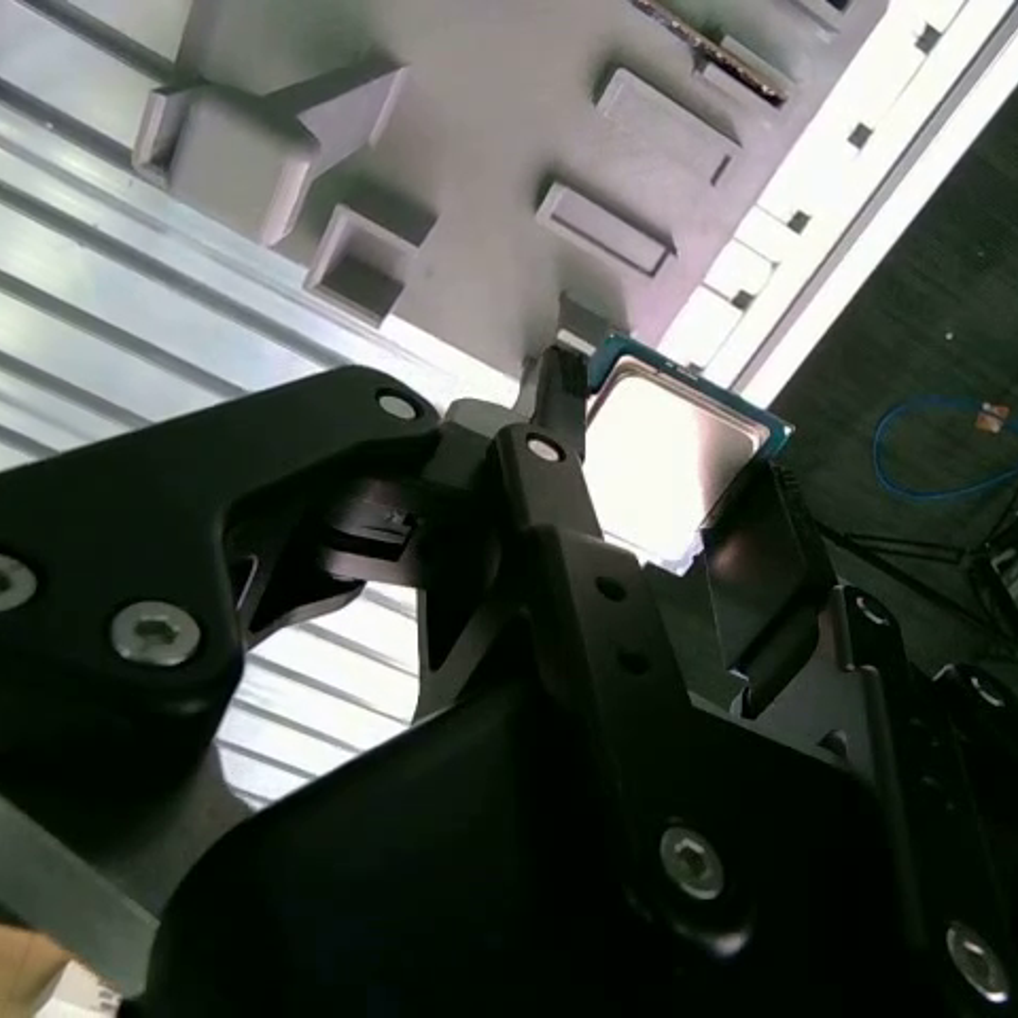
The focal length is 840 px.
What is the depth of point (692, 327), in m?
0.377
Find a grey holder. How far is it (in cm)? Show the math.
Position in the image: (234, 153)
Edges: (265, 96), (282, 239)
Size in pixels = √((282 − 265)² + (239 − 96)²) = 144 px
Real size ≈ 3.4 cm
Distance = focal length × real size ÷ size in pixels = 840 × 3.4 ÷ 144 = 19.8 cm
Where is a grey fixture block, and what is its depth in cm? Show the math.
Position in the image: (639, 107)
Edges: (605, 87), (725, 167)
Size in pixels = √((725 − 605)² + (167 − 87)²) = 144 px
Real size ≈ 5.5 cm
Distance = focal length × real size ÷ size in pixels = 840 × 5.5 ÷ 144 = 32.1 cm
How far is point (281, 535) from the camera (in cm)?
9.4
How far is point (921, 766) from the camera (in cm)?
9.0
